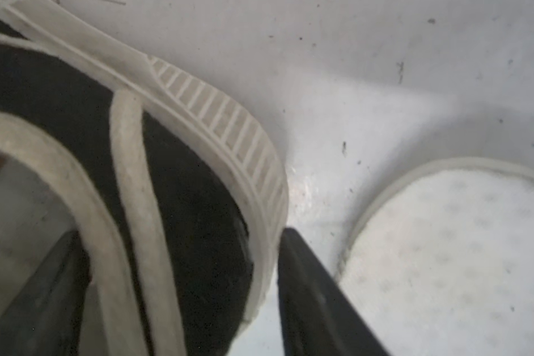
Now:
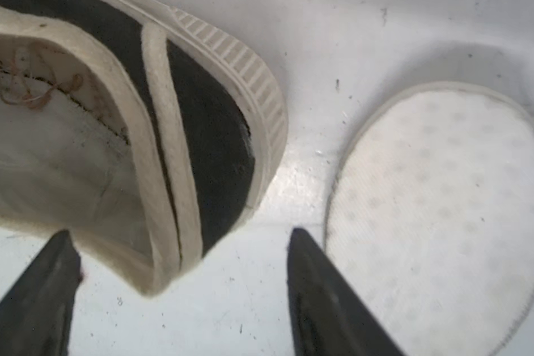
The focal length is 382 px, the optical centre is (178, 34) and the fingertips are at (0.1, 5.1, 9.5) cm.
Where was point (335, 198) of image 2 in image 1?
[342, 281]
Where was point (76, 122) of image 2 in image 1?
[36, 192]
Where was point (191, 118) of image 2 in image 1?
[176, 226]
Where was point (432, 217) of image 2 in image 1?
[452, 303]
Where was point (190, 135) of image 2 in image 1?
[175, 253]
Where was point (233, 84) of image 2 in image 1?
[225, 167]
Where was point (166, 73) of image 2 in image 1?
[142, 170]
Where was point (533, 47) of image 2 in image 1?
out of view
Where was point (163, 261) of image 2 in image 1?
out of view
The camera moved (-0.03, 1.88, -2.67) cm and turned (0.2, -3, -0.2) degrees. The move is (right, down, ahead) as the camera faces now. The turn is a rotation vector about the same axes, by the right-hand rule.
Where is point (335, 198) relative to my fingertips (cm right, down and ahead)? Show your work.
Same point in image 1: (342, 281)
Lens distortion: small
Without the rotation = (342, 281) rotated by (-0.2, 3, 0.2) degrees = (366, 290)
Disparity in y = 290 − 198 = 92 px
Pixels from centre = 290 − 34 = 256 px
Depth = (focal length × move down − pixels from centre × move ahead) ÷ disparity = (382 × 1.88 − 256 × (-2.67)) ÷ 92 = (718.16 − (-683.52)) ÷ 92 = 1401.68 ÷ 92 = 15.2 cm
Right of the camera ≈ 6.3 cm
Down from the camera ≈ 6.1 cm
Offset = (right, down, depth) − fingertips = (6.3, 6.1, 15.2) − (0.1, 5.1, 9.5) = (6.2, 1.0, 5.7) cm
Between the fingers? no
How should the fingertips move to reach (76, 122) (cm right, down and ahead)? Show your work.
Same point in image 1: (36, 192)
Lens distortion: small
Without the rotation = (36, 192) rotated by (-0.2, 3, 0.2) degrees = (58, 190)
Disparity in y = 190 − 122 = 68 px
Pixels from centre = 190 − 34 = 156 px
Depth = (focal length × move down − pixels from centre × move ahead) ÷ disparity = (382 × 1.88 − 156 × (-2.67)) ÷ 68 = (718.16 − (-416.52)) ÷ 68 = 1134.68 ÷ 68 = 16.7 cm
Right of the camera ≈ -4.5 cm
Down from the camera ≈ 3.6 cm
Offset = (right, down, depth) − fingertips = (-4.5, 3.6, 16.7) − (0.1, 5.1, 9.5) = (-4.6, -1.5, 7.2) cm
Between the fingers? no
